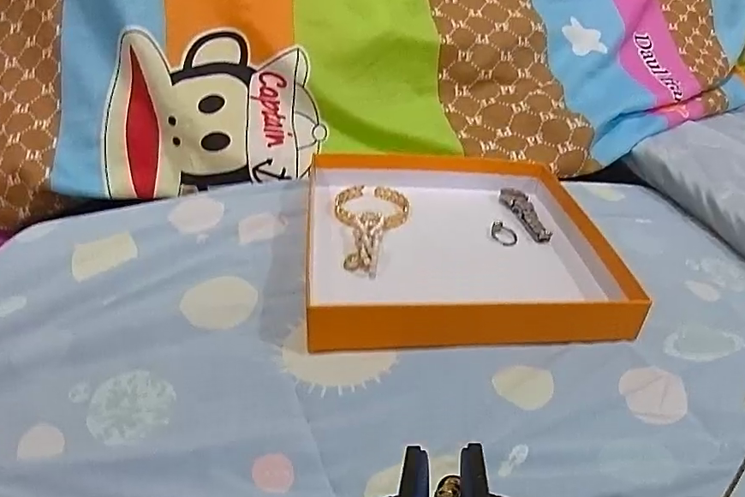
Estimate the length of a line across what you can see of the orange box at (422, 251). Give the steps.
Physical size ≈ 21.6 cm
Endpoints: (306, 253), (612, 248)
Apparent size = √((612 - 306)² + (253 - 248)²) = 306 px
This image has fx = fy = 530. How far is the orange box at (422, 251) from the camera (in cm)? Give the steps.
Depth = focal length · physical size / apparent size = 530 · 21.6 / 306 = 37.4 cm
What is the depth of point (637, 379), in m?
0.298
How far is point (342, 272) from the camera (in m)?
0.341
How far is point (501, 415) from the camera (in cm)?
26.5
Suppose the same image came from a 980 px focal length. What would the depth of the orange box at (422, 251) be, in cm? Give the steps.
Depth = focal length · physical size / apparent size = 980 · 21.6 / 306 = 69.2 cm
